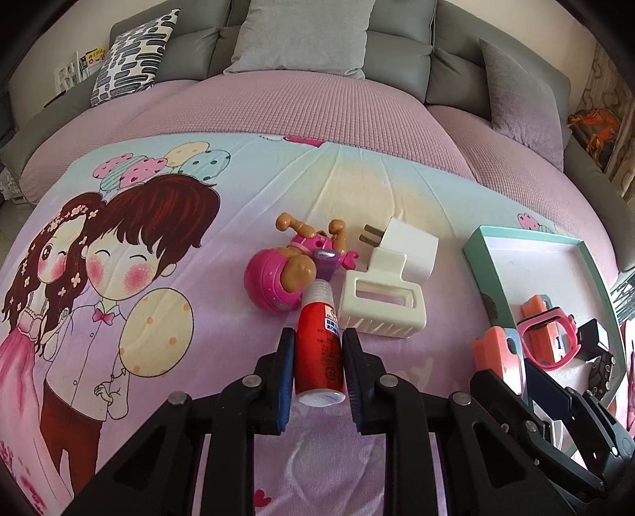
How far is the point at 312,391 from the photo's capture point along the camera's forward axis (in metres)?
0.094

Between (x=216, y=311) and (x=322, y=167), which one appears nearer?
(x=216, y=311)

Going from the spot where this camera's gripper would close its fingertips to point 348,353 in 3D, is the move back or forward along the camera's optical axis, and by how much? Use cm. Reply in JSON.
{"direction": "back", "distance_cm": 3.1}

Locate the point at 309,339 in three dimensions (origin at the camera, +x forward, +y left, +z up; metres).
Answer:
(0.111, 0.003, -0.031)

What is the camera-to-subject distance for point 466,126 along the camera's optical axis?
47.5 centimetres

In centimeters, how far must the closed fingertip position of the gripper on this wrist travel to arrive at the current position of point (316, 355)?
2.6

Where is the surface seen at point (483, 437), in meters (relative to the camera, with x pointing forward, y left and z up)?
(0.049, -0.051, -0.050)

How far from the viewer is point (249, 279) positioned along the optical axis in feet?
0.421

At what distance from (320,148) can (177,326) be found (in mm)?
239

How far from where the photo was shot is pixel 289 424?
0.118m

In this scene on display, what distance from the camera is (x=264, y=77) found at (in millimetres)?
441

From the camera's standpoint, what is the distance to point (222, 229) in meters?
0.179

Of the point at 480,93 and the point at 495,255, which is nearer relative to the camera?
the point at 495,255

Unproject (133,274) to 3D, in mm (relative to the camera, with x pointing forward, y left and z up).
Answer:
(151, 142, -1)

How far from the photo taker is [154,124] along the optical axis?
0.319 metres

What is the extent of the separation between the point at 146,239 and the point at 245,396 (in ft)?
0.544

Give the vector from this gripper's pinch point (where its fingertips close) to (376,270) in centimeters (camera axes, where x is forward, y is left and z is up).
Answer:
(2.1, -3.8, 3.7)

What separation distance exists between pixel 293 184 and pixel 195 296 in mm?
132

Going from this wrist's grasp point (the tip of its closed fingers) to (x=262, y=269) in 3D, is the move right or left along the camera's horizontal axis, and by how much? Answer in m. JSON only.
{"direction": "left", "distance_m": 0.028}

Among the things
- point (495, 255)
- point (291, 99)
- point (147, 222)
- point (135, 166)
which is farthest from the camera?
point (291, 99)

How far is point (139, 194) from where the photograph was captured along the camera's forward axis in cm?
19.1

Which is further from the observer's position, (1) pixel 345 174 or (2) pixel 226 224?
(1) pixel 345 174

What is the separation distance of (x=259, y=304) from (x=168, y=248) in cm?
9.7

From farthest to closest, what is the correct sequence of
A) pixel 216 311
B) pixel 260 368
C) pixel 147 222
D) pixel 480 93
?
pixel 480 93 → pixel 147 222 → pixel 216 311 → pixel 260 368

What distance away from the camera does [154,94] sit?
46.7cm

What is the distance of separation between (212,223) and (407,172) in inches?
8.55

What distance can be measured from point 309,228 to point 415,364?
0.370ft
